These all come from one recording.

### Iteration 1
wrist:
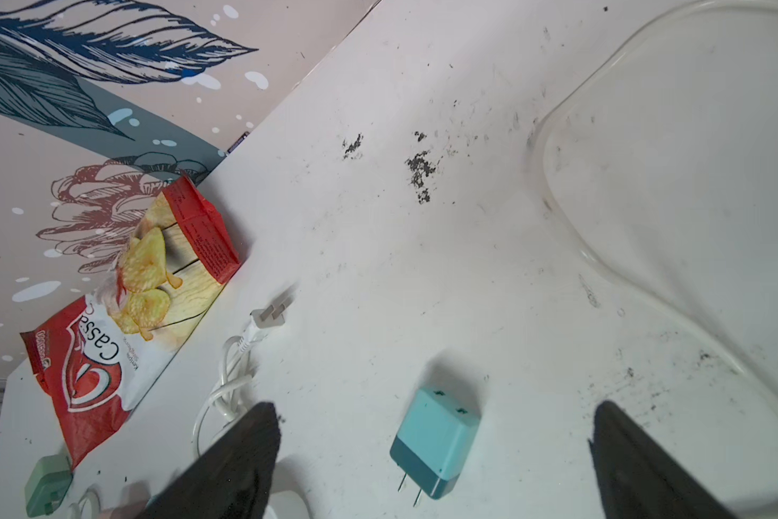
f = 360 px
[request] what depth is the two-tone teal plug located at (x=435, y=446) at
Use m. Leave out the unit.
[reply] 0.211

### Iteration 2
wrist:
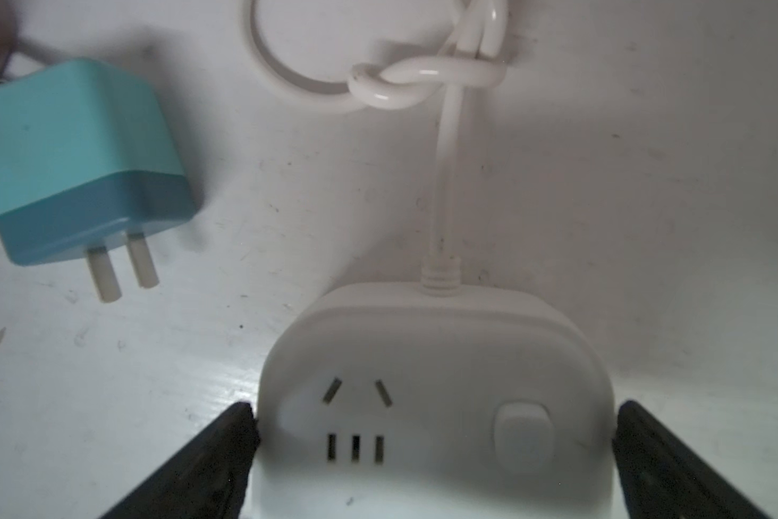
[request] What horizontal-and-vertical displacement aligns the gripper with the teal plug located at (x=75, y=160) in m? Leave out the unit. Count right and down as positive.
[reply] -0.095, -0.056

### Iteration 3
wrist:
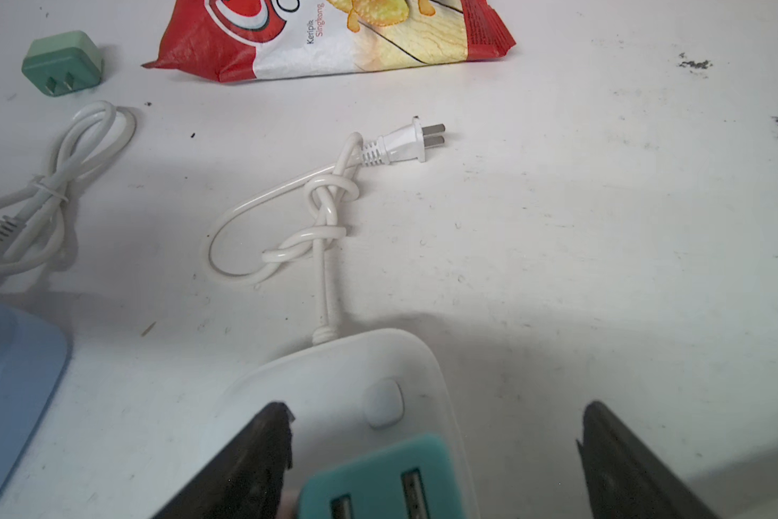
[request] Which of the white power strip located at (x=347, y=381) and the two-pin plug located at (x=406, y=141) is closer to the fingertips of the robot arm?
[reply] white power strip
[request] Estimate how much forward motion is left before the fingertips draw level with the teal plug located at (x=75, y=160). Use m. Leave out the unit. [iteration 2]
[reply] 0.031

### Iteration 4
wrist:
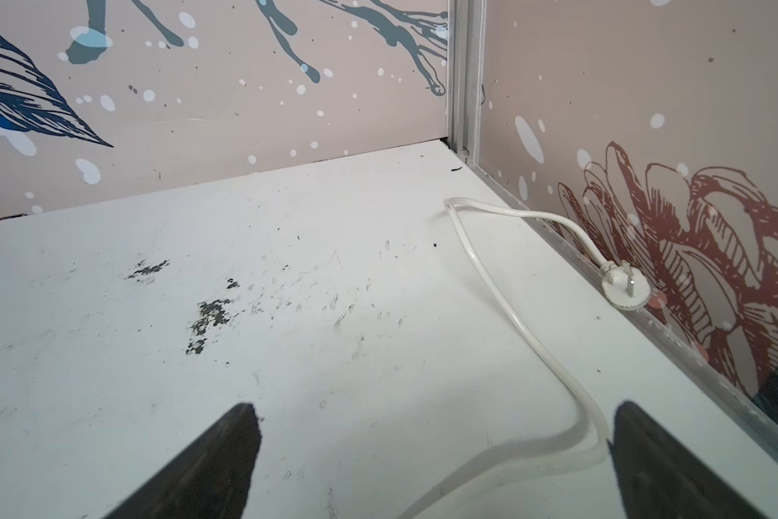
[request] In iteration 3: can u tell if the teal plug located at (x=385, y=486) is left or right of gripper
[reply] left
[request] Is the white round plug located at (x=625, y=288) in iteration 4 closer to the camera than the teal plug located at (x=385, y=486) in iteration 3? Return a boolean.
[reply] False
